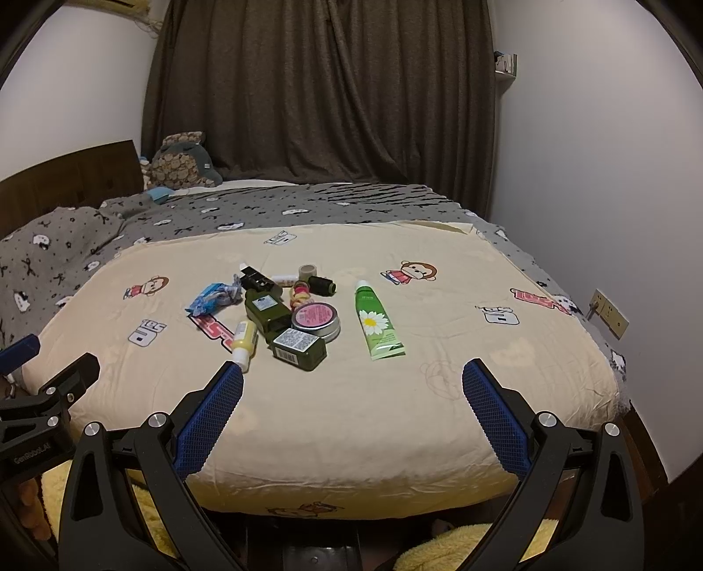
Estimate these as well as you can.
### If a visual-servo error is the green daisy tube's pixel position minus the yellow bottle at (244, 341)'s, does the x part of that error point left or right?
right

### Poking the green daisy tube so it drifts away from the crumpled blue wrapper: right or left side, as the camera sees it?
left

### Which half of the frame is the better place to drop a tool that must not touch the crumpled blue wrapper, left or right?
right

